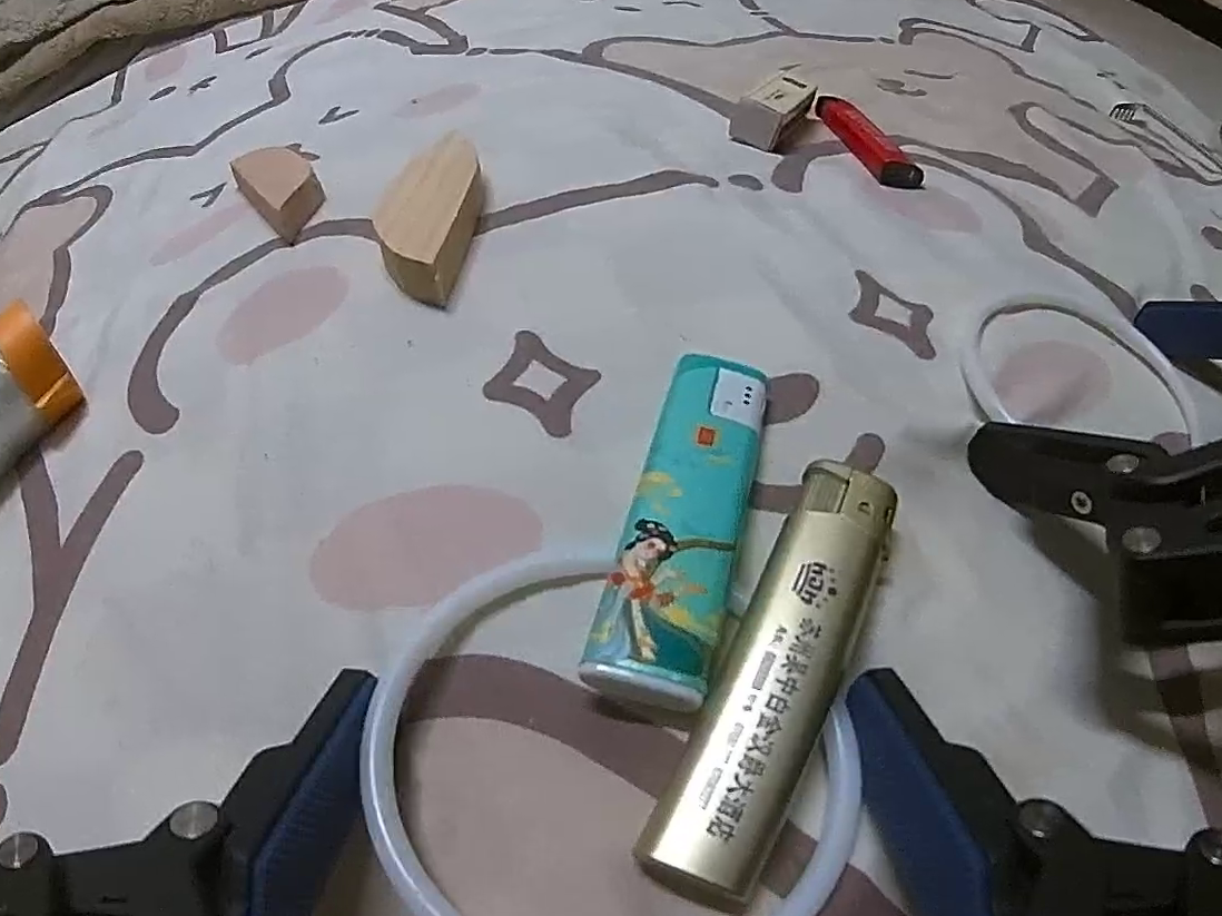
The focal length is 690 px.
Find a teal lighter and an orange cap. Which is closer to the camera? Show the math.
Teal lighter: pixel (658, 622), depth ≈ 10.9 cm
Orange cap: pixel (51, 396), depth ≈ 15.3 cm
Compare the depths: 10.9 < 15.3
Closer: teal lighter
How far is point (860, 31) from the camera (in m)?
0.370
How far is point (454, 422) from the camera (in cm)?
15.3
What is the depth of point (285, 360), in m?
0.172
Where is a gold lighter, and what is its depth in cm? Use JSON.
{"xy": [707, 838], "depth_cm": 8.9}
